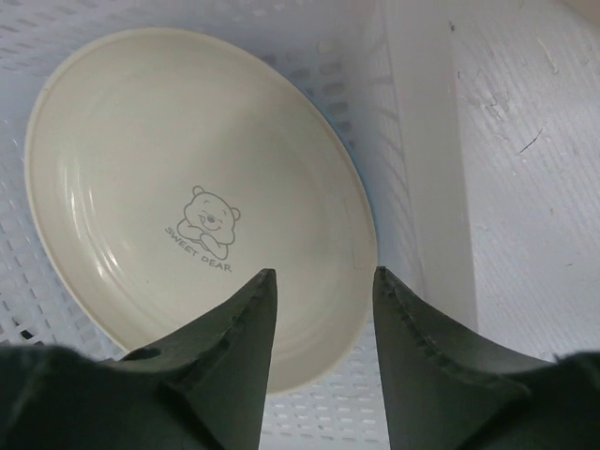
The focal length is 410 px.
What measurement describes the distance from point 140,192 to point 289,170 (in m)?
0.095

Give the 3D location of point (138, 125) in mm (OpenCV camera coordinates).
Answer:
(-86, -54, 224)

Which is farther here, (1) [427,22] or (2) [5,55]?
(2) [5,55]

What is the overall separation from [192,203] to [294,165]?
68mm

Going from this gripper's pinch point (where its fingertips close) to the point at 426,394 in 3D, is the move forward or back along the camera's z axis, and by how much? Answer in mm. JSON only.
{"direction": "back", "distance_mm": 80}

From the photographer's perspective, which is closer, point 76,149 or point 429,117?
point 429,117

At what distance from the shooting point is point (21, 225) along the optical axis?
0.993 feet

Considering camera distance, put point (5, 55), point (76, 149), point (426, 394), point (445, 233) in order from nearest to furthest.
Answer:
point (426, 394), point (445, 233), point (76, 149), point (5, 55)

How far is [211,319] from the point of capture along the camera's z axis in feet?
0.320

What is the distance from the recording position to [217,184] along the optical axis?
0.736 ft

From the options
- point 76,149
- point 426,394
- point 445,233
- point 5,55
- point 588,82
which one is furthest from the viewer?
point 5,55

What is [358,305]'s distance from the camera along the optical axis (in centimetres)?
20.2

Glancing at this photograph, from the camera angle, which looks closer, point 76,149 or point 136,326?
point 76,149

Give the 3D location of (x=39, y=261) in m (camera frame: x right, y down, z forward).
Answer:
(-0.190, 0.026, 0.308)

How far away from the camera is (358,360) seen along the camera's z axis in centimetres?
25.5

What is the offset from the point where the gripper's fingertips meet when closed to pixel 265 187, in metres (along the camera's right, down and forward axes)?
(-0.027, -0.039, 0.067)

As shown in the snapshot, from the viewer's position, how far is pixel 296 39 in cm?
20.1

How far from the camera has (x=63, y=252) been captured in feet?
0.825

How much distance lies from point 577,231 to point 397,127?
0.331ft

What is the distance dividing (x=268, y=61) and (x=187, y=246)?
4.51 inches

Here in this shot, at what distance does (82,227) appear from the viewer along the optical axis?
25.5cm

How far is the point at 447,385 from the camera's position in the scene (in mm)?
56

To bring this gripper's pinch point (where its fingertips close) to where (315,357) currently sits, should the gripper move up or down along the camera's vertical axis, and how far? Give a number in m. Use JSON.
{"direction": "down", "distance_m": 0.054}

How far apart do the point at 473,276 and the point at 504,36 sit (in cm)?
11.8

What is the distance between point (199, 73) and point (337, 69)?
0.066 meters

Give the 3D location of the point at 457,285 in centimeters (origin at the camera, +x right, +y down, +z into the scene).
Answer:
(8.7, 3.3, 21.7)

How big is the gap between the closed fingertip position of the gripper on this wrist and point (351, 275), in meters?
0.063
